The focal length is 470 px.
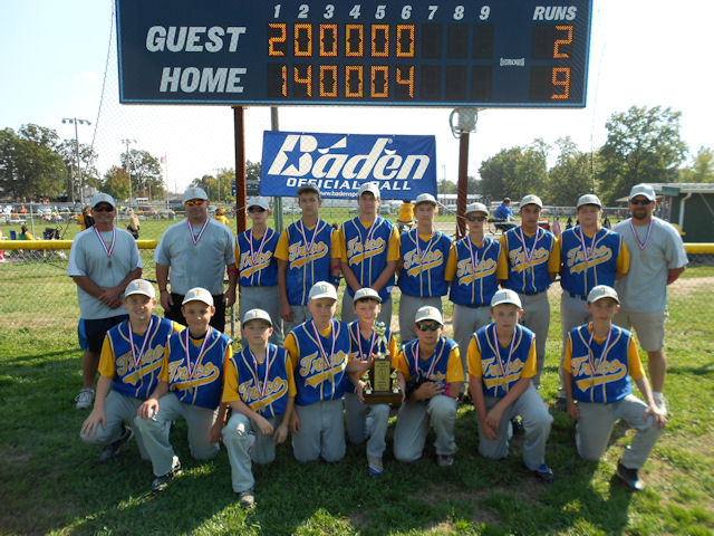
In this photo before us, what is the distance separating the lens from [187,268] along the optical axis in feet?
15.5

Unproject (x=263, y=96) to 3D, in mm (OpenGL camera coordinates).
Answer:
(-1258, 2312, -6355)

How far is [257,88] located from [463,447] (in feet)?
16.7

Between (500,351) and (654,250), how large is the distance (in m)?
2.00

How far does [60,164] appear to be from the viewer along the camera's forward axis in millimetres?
72000

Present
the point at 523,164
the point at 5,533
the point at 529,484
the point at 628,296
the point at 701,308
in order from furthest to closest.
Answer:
the point at 523,164
the point at 701,308
the point at 628,296
the point at 529,484
the point at 5,533

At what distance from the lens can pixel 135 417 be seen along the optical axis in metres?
3.56

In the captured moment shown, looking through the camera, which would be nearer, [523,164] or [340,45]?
[340,45]

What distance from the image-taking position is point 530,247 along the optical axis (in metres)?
4.55

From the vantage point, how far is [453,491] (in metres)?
3.39

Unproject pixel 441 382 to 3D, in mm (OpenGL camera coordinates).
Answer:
(680, -923, -3799)

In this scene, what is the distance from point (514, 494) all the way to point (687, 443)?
1887 mm

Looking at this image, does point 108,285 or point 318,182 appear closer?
point 108,285

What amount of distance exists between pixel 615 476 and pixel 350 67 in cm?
540

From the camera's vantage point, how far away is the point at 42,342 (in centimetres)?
688

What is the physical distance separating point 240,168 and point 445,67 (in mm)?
3170

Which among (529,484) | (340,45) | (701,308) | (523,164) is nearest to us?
(529,484)

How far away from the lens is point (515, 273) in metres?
4.60

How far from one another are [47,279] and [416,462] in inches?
475

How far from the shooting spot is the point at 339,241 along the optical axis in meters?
4.73

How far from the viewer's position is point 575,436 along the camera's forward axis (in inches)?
163

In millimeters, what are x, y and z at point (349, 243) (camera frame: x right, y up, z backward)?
(-73, 241, -4727)

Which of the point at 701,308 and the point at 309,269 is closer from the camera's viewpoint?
the point at 309,269
